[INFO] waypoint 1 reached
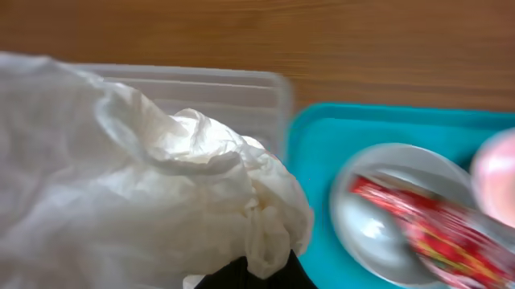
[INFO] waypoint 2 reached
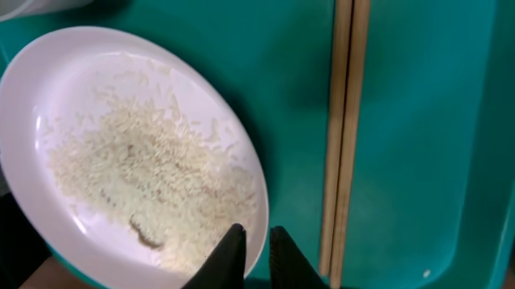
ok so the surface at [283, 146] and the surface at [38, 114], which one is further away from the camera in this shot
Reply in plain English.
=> The surface at [38, 114], it's more distant.
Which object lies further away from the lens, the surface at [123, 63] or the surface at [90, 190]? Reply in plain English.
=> The surface at [90, 190] is farther.
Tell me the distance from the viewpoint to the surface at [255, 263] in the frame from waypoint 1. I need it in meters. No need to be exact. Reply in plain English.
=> Maybe 0.07 m.
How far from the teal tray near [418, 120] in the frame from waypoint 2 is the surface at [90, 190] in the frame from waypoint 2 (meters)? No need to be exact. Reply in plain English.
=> ~0.21 m
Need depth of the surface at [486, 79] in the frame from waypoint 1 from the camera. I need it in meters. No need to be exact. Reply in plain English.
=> Depth: 0.31 m.
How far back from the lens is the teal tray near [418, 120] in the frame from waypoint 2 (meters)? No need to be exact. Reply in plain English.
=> Close to 0.13 m.
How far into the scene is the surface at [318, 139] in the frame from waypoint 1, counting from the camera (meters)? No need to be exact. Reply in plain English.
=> Its depth is about 0.31 m.
